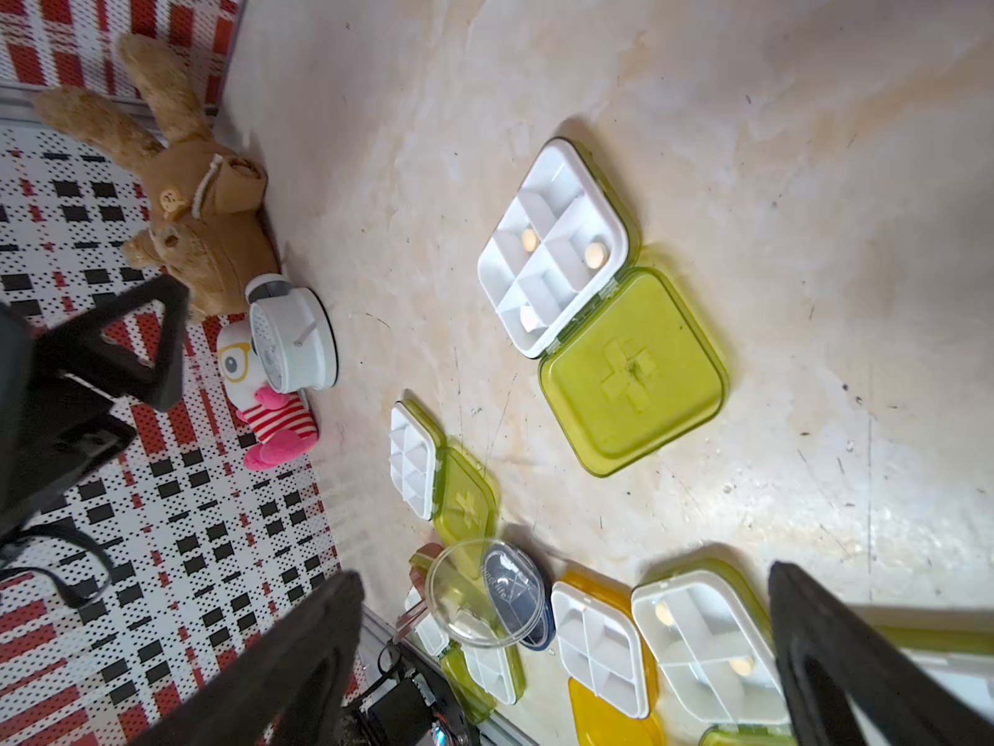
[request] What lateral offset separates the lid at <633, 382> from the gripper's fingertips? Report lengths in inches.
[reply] Right 1.4 inches
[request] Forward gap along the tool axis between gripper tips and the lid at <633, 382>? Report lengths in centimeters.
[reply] 12.1 centimeters
